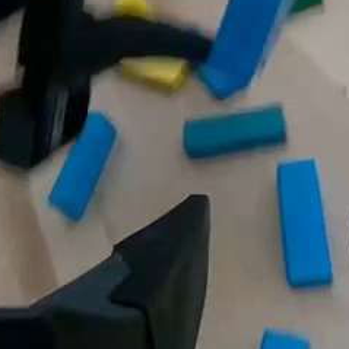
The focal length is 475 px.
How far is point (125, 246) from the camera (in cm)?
7.7
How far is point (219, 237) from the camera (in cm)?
30.4
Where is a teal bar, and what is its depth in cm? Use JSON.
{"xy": [234, 130], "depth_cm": 32.8}
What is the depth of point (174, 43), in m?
0.18
